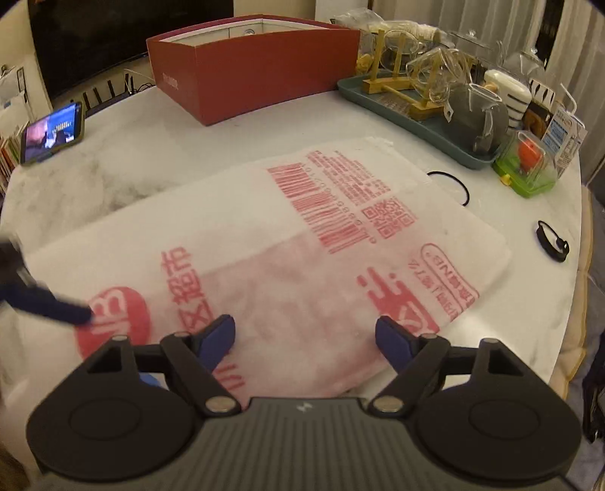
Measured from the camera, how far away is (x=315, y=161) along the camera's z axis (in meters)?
0.261

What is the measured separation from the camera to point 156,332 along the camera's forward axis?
5.88 inches

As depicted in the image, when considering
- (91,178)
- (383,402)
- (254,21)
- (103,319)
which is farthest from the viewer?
(254,21)

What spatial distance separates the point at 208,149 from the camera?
0.269m

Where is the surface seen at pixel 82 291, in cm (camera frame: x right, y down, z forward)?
(-16.4, 2.5, 16.0)

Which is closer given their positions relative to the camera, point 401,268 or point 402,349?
point 402,349

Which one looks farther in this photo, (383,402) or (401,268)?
(401,268)

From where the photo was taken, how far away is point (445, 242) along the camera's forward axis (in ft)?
0.688

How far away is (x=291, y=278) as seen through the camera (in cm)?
18.2

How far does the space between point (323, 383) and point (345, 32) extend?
42.5 cm

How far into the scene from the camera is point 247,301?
167mm

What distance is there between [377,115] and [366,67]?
14.6 centimetres

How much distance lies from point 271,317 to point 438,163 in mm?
248

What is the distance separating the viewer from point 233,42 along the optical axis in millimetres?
237

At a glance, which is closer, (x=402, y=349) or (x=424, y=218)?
(x=402, y=349)

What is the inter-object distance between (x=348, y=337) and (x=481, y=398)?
11.1 centimetres

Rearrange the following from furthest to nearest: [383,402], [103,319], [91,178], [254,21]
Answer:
1. [254,21]
2. [91,178]
3. [103,319]
4. [383,402]

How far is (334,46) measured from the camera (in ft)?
1.036

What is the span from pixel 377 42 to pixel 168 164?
1.100 ft

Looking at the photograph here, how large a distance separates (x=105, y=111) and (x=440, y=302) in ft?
1.841

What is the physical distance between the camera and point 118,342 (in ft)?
0.236

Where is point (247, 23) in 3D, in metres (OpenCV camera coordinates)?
(-0.116, -0.483, 0.424)

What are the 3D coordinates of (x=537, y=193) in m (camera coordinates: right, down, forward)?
(0.302, -0.083, 0.264)
